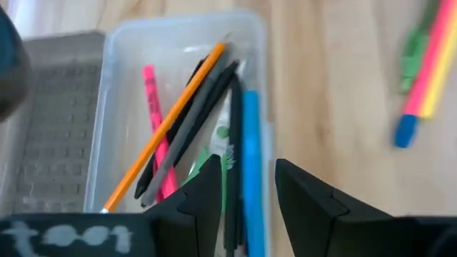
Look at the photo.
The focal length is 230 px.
In the frame, is the yellow pencil at <432, 93> right or left of the jaws?

right

In the frame, is the orange pencil at <111, 203> left or right of the gripper jaws?

left

Ignoring left and right, is the yellow pencil at <432, 93> up or down from the orange pencil at <111, 203> in the picture?

up

Is advancing the gripper 9.1 cm too little to take its fingertips up to the orange pencil at <111, 203>?

no

